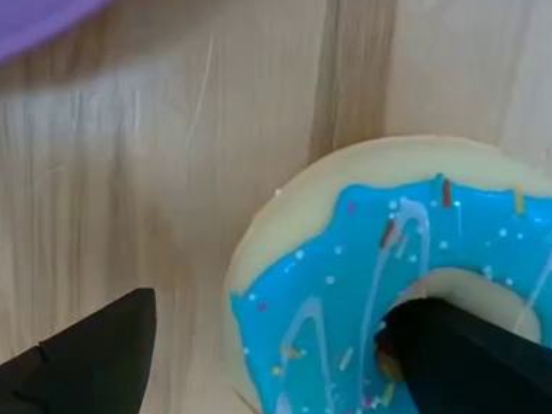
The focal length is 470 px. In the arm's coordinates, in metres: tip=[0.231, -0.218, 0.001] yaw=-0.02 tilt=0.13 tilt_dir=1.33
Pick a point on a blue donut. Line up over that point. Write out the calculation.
Blue donut: pixel (345, 290)
Going straight down, the gripper lands at: (278, 312)
Offset right in the image ≈ 0.010 m
Offset up in the image ≈ 0.013 m
Image right, in the arm's axes = (cos(yaw), sin(yaw)) = (cos(-0.02), sin(-0.02)) = (1.000, -0.020)
Image up, in the arm's axes = (-sin(yaw), cos(yaw)) = (0.020, 1.000)
Move = offset right · image right + offset up · image up = 0.010 · (1.000, -0.020) + 0.013 · (0.020, 1.000) = (0.010, 0.013) m
Goal = tip + move = (0.231, -0.218) + (0.010, 0.013) = (0.241, -0.205) m
Distance to move = √(0.010² + 0.013²) = 0.016 m
Lined up already (within 0.02 m)? 0.016 < 0.02, so yes
